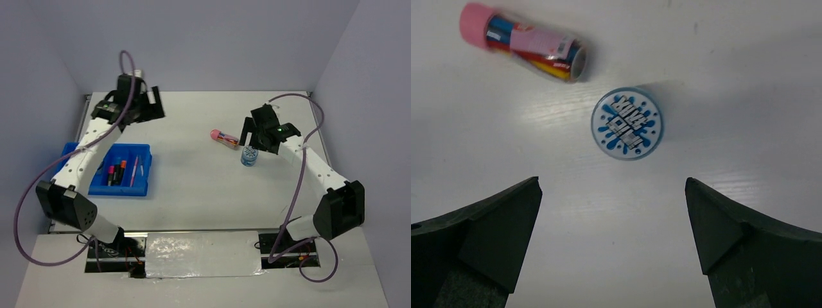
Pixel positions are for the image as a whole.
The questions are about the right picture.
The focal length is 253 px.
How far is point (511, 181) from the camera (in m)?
0.32
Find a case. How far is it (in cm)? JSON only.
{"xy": [523, 42], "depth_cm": 23.6}
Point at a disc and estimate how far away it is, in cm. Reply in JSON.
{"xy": [627, 123], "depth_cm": 21.4}
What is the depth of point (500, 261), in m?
0.10
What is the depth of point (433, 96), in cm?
30.6
